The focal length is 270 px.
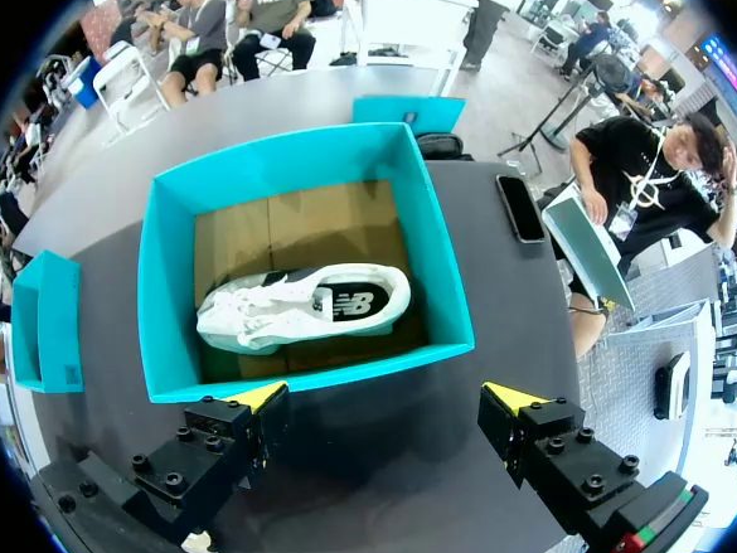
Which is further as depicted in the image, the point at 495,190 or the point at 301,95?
the point at 301,95

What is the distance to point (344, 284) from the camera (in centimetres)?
34.2

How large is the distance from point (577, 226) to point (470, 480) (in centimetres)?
67.9

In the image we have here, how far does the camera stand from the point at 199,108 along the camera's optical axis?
0.558 meters

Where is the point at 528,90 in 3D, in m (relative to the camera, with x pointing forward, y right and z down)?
(1.877, 1.609, -1.995)

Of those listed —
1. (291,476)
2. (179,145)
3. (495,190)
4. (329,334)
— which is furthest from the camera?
(179,145)

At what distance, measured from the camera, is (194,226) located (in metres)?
0.391

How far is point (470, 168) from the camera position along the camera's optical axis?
48.1cm

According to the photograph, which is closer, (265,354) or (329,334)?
(329,334)

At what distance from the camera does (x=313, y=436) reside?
0.334 meters

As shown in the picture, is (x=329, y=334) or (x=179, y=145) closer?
(x=329, y=334)

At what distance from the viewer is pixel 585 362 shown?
1.183 m

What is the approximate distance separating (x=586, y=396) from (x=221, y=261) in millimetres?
1953

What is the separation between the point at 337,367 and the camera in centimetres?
35.8

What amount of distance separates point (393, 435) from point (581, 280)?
774 millimetres

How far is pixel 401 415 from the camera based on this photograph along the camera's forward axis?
1.159 ft

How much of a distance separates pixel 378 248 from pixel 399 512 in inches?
17.42

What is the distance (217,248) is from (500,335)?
49.2cm

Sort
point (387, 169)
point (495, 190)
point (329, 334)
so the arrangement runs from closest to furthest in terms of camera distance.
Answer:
point (329, 334) < point (387, 169) < point (495, 190)

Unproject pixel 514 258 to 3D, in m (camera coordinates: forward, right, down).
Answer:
(0.435, 0.267, -0.035)

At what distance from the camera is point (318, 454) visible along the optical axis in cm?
32.7

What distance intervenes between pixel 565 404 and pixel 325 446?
1.198 feet

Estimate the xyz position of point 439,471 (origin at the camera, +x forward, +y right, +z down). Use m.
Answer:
(0.330, 0.109, 0.313)
